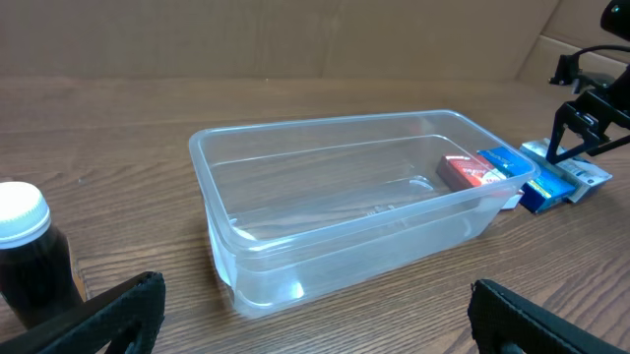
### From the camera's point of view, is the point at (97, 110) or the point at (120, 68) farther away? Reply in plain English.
The point at (120, 68), by depth.

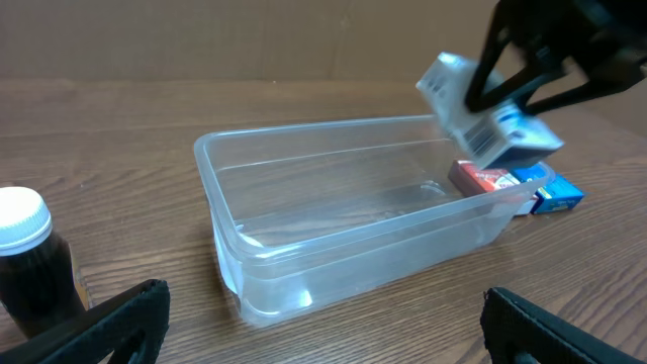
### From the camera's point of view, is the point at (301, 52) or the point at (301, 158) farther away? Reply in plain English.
The point at (301, 52), by depth.

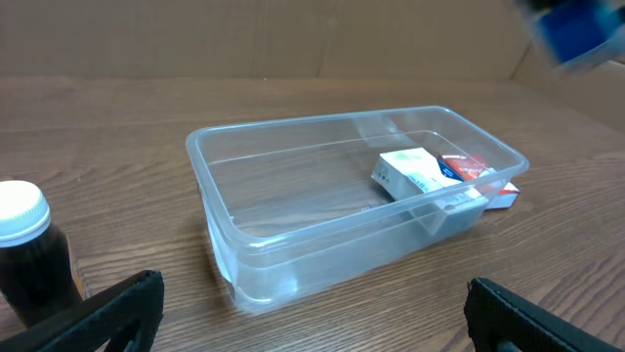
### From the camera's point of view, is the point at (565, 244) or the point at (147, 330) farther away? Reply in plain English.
The point at (565, 244), by depth.

